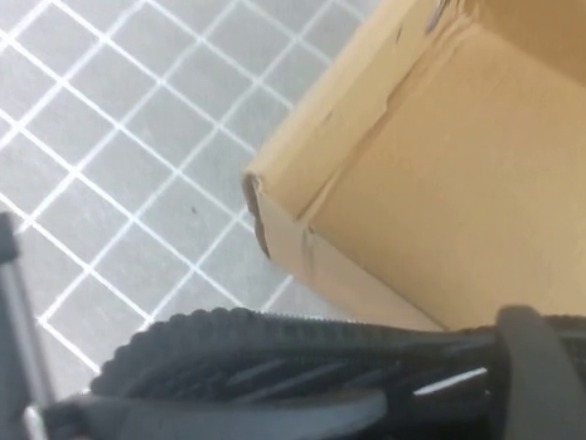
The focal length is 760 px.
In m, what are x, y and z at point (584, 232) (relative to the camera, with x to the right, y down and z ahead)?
(0.168, 0.007, 0.434)

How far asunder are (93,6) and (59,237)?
0.522 ft

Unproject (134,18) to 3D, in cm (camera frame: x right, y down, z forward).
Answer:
(-10.5, -13.3, 50.7)

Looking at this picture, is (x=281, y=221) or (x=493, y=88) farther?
(x=493, y=88)

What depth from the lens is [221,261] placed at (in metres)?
0.455

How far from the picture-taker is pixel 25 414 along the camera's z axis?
0.149 m

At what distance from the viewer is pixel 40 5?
0.513 meters

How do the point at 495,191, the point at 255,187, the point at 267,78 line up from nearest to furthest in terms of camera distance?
the point at 255,187 < the point at 495,191 < the point at 267,78

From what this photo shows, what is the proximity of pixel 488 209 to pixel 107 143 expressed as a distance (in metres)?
0.238

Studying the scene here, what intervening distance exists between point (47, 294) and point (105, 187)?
0.237 feet

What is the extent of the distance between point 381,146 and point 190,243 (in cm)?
13.0

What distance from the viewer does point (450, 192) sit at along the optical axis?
44.9 cm

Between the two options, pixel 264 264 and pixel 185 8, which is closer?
pixel 264 264

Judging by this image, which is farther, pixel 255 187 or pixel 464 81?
pixel 464 81

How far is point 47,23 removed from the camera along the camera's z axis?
1.669ft

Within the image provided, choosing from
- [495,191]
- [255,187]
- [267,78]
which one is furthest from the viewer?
[267,78]

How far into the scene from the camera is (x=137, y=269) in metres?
0.456

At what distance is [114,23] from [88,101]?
0.058 m

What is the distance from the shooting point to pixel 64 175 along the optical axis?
47.6 cm

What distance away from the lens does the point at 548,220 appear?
438mm

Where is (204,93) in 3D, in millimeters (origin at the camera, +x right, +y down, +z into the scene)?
(-56, -81, 489)

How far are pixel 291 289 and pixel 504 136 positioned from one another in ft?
0.520

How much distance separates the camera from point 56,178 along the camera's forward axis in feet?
1.561
